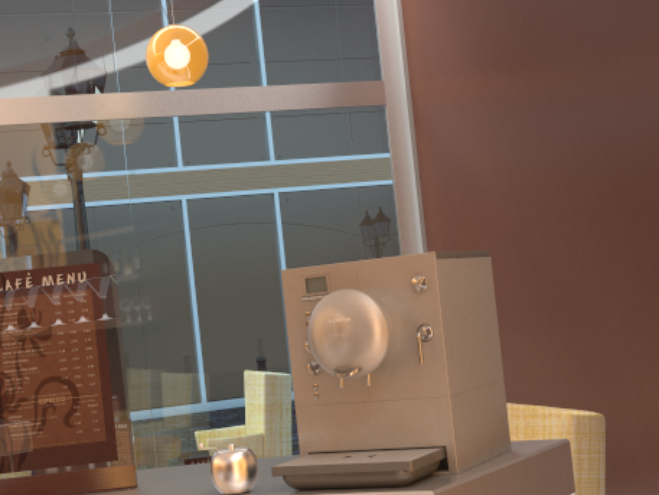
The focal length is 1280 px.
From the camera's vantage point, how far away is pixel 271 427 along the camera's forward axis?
7.13 metres

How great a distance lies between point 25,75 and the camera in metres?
6.87

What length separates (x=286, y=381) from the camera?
23.5 feet

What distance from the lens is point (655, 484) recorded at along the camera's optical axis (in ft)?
16.8

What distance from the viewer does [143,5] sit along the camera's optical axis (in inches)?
279

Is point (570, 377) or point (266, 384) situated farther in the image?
point (266, 384)

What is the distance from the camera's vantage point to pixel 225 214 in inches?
281

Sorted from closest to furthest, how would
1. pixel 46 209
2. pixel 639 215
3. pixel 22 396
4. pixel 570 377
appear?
pixel 22 396
pixel 639 215
pixel 570 377
pixel 46 209

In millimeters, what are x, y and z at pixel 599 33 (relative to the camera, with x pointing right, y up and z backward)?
(1111, 878, -5266)

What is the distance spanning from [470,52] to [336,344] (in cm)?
486

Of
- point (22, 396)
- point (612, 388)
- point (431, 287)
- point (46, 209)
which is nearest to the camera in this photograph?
point (431, 287)

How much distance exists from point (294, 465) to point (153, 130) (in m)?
5.30

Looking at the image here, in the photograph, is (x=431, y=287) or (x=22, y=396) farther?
(x=22, y=396)

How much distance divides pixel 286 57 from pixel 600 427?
4.24 metres

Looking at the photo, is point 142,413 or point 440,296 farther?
point 142,413

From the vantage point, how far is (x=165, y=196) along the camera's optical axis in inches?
277

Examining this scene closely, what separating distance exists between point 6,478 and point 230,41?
17.3 feet

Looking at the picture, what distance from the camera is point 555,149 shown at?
19.0 feet

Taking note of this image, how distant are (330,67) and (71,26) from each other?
58.1 inches

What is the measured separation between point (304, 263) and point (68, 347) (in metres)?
5.07

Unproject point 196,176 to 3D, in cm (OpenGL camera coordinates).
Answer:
(-73, 39, -711)

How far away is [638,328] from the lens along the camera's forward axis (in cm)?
516

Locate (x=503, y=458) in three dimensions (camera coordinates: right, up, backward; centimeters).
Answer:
(28, -34, -206)
